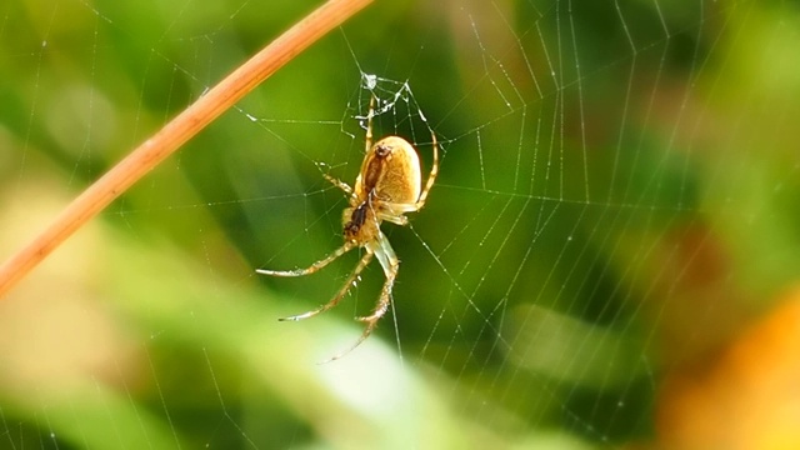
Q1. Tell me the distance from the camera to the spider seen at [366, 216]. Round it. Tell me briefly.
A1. Close to 4 in.

